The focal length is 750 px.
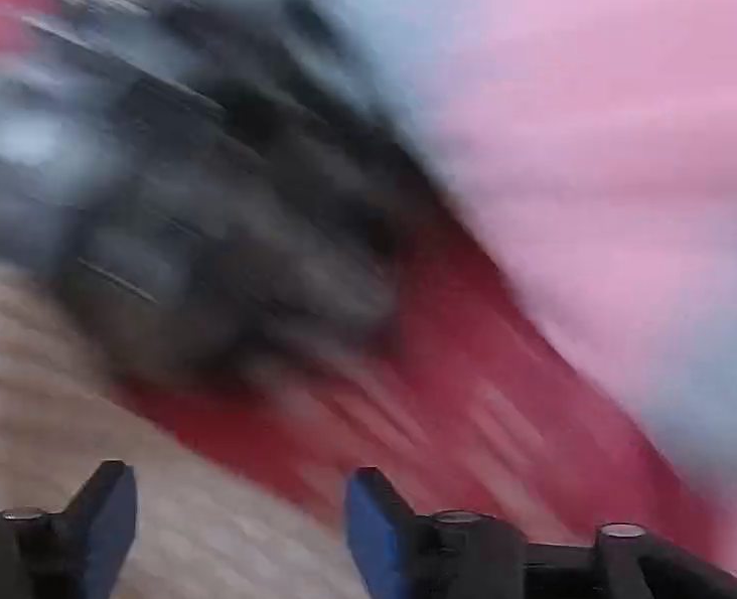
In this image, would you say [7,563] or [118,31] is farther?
[118,31]

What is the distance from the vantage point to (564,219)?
30.2 centimetres

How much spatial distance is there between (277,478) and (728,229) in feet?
0.64

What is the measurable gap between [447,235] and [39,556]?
1.080 feet

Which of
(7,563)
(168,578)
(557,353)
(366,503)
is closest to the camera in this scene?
(7,563)

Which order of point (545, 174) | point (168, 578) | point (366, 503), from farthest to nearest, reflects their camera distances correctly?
point (545, 174), point (168, 578), point (366, 503)

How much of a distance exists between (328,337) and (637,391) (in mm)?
137

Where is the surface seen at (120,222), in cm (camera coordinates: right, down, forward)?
(-9.6, -3.0, 28.0)

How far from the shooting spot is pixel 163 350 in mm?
287

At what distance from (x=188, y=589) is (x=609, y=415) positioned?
225 mm

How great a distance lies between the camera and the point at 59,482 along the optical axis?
0.742ft

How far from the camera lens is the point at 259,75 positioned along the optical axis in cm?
33.9

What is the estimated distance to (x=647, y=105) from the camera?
0.812 feet

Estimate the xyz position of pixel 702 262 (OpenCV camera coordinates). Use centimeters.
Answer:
(12.0, -1.3, 25.0)

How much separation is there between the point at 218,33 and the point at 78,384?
0.18 meters

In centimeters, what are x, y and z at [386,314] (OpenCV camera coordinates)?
(0.8, 0.7, 34.5)

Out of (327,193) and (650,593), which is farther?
(327,193)

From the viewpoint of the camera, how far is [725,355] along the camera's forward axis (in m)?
0.25

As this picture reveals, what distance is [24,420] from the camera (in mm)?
233

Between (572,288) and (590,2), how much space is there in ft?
0.39

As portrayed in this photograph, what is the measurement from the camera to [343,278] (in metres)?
0.33

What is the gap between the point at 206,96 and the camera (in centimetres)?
30.4

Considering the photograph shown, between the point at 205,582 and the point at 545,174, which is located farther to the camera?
the point at 545,174
